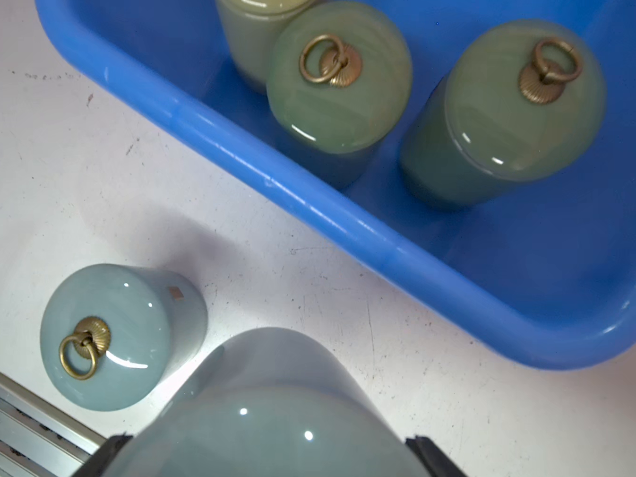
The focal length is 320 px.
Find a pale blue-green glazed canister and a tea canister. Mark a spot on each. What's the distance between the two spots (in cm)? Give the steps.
Pale blue-green glazed canister: pixel (124, 323), depth ≈ 17.8 cm
Tea canister: pixel (509, 120), depth ≈ 16.9 cm
Difference across the image ≈ 23.2 cm
Depth difference = 17.8 - 16.9 = 0.9 cm
Straight-line distance = √(difference across the image² + depth difference²) = √(23.2² + 0.9²) = 23.2 cm
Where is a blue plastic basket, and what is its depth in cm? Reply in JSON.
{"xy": [553, 270], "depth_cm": 16.2}
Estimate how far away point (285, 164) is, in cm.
13.9
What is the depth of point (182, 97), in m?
0.143
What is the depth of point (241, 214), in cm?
26.6
